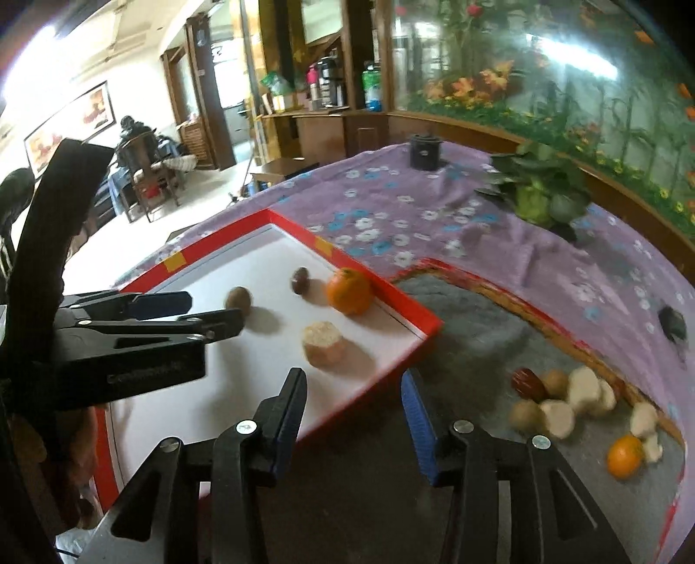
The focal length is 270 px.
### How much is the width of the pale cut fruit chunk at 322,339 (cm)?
2.7

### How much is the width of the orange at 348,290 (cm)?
3.5

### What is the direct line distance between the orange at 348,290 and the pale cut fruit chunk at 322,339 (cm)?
4.3

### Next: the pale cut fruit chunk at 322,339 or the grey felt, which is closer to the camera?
grey felt

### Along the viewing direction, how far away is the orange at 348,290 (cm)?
19.2

